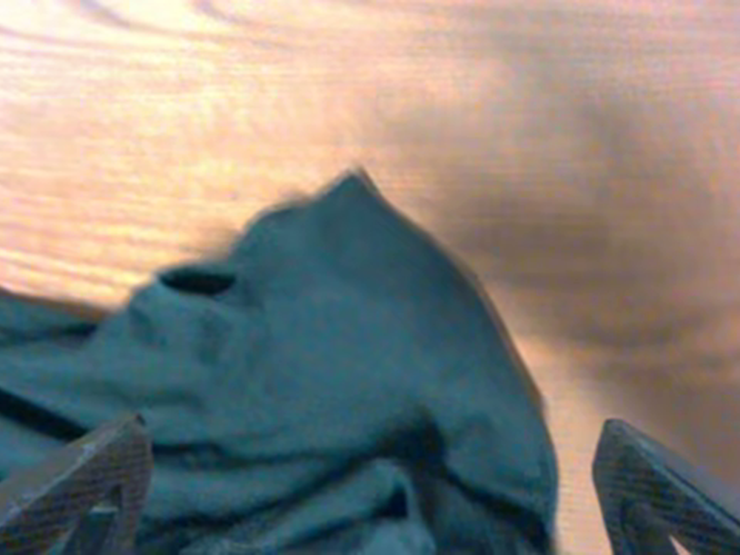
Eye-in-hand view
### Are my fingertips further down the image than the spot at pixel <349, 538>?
No.

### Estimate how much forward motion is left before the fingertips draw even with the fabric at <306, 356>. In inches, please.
6.3 inches in the pointing direction.

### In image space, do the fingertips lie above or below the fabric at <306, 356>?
In the shot, the fingertips are below the fabric at <306, 356>.

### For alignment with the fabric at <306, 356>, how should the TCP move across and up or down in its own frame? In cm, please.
Shift 3.7 centimetres to the left and 8.4 centimetres down.

